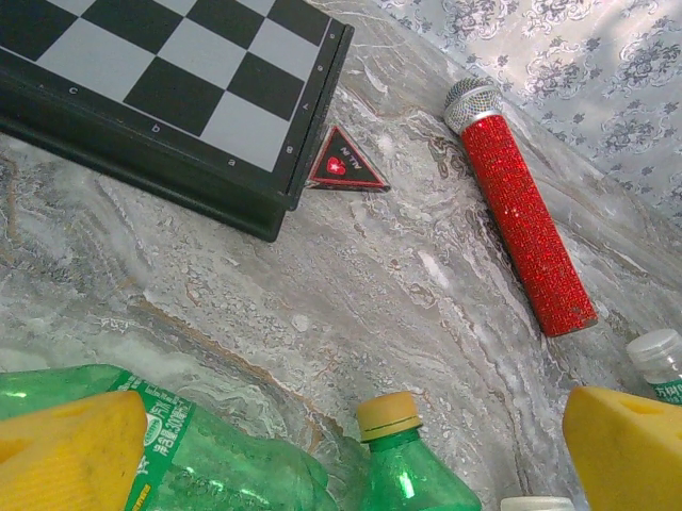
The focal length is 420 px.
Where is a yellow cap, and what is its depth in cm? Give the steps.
Position in the image: (386, 413)
Endpoints: (358, 423), (416, 407)
Apparent size = √((416 - 358)² + (423 - 407)²) = 60 px
Physical size ≈ 2.9 cm
Depth = focal length · physical size / apparent size = 420 · 2.9 / 60 = 20.3 cm
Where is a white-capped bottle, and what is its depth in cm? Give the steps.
Position in the image: (661, 357)
Endpoints: (654, 331), (654, 392)
Apparent size = 392 - 331 = 61 px
Physical size ≈ 4.8 cm
Depth = focal length · physical size / apparent size = 420 · 4.8 / 61 = 33.0 cm
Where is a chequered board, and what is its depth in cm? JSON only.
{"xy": [161, 75], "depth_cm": 22.3}
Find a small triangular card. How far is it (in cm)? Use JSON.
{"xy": [346, 164], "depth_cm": 30.3}
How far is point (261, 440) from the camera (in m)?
0.17
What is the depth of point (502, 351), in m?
0.30
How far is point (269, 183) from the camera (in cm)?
22.4
